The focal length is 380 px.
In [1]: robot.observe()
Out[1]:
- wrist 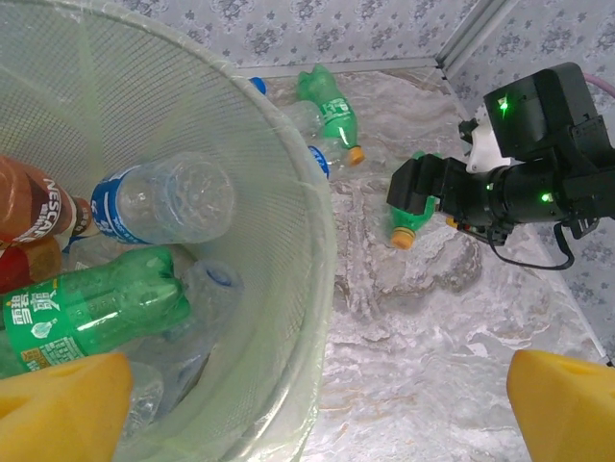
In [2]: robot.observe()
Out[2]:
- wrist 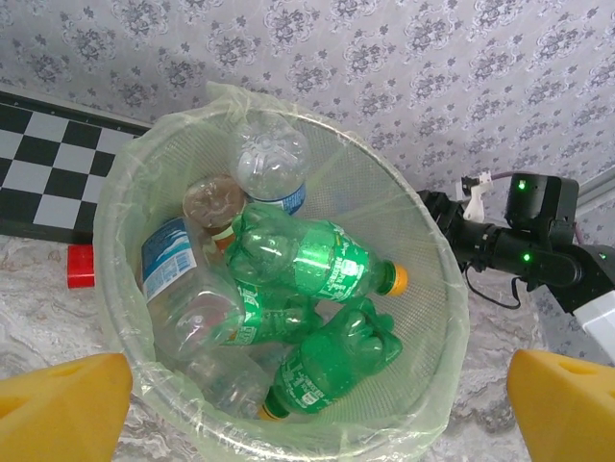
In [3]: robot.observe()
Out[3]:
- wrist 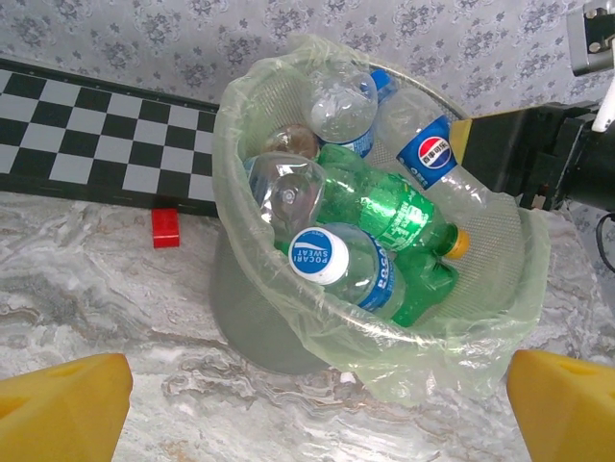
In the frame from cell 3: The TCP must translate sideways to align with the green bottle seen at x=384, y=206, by 54 millimeters to the right.
